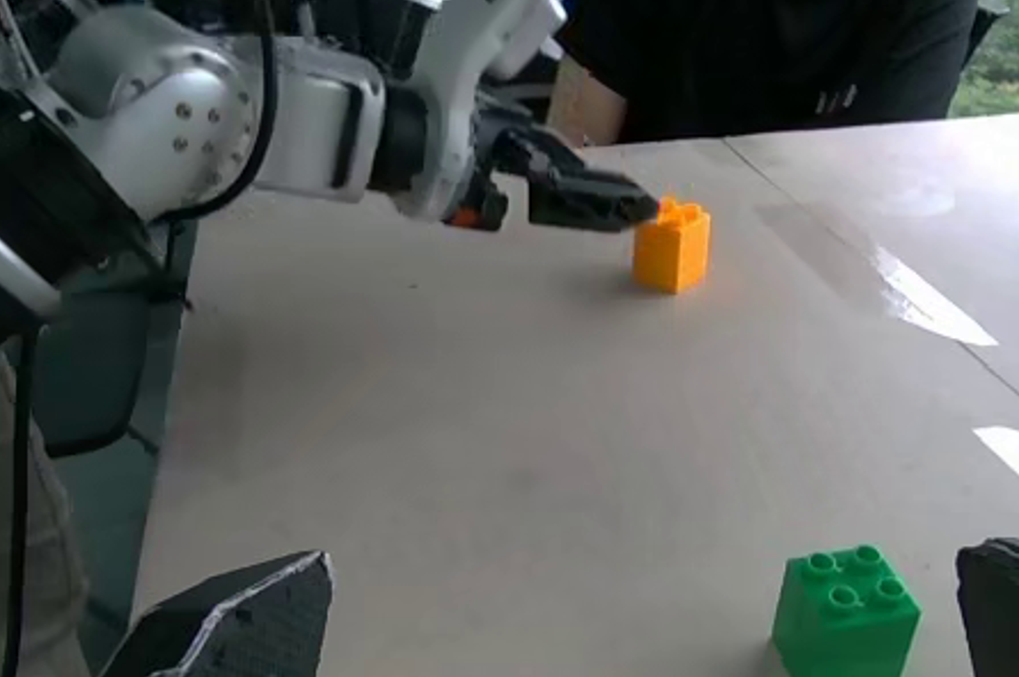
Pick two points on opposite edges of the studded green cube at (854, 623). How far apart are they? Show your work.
True size ≈ 4.8 cm
Edge pixels: (772, 639), (919, 611)
Apparent size = √((919 − 772)² + (639 − 611)²) = 150 px
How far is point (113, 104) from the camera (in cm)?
31.5
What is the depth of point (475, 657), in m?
0.291
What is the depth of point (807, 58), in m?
0.855
